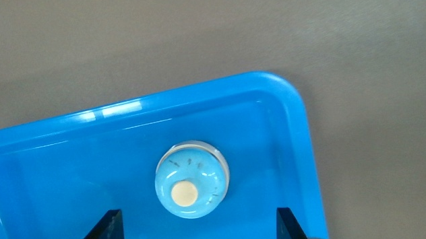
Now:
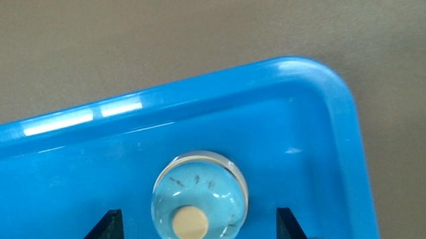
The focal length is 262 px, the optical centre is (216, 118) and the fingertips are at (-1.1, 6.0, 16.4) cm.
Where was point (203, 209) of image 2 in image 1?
[194, 183]
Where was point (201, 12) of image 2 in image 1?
[193, 33]
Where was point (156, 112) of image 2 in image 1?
[157, 111]
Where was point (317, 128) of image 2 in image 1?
[279, 124]
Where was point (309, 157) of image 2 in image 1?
[273, 144]
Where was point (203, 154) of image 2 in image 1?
[194, 143]
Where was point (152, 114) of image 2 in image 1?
[154, 113]
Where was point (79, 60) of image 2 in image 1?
[96, 69]
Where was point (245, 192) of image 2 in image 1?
[227, 171]
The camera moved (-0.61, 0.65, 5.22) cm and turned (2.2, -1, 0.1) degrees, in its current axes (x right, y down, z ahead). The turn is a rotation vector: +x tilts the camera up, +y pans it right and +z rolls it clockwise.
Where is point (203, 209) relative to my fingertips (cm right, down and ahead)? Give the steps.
In image 1: (194, 183)
Lens distortion: small
With the camera's turn undone = (194, 183) rotated by (-2.2, 1, -0.1) degrees = (199, 194)
Disparity in y = 194 − 209 = -15 px
Pixels from centre = 194 − 118 = 76 px
Depth = (focal length × move down − pixels from centre × move ahead) / disparity = (262 × 0.65 − 76 × 5.22) / (-15) = (170.3 − 396.72) / (-15) = -226.42 / (-15) = 15.1 cm
Right of the camera = (x − centre x) × depth / focal length = (203 − 216) × 15.1 / 262 = -0.7 cm
Down from the camera = (y − centre y) × depth / focal length = (209 − 118) × 15.1 / 262 = 5.2 cm
Offset = (right, down, depth) − fingertips = (-0.7, 5.2, 15.1) − (-1.1, 6.0, 16.4) = (0.4, -0.8, -1.3) cm
Between the fingers? yes
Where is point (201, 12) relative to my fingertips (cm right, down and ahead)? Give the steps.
In image 1: (193, 33)
Lens distortion: small
With the camera's turn undone = (193, 33) rotated by (-2.2, 1, -0.1) degrees = (198, 44)
Disparity in y = 44 − 12 = 32 px
Pixels from centre = 44 − 118 = -74 px
Depth = (focal length × move down − pixels from centre × move ahead) / disparity = (262 × 0.65 − (-74) × 5.22) / 32 = (170.3 − (-386.28)) / 32 = 556.58 / 32 = 17.4 cm
Right of the camera = (x − centre x) × depth / focal length = (201 − 216) × 17.4 / 262 = -1.0 cm
Down from the camera = (y − centre y) × depth / focal length = (12 − 118) × 17.4 / 262 = -7.0 cm
Offset = (right, down, depth) − fingertips = (-1.0, -7.0, 17.4) − (-1.1, 6.0, 16.4) = (0.1, -13.0, 1.0) cm
Between the fingers? no
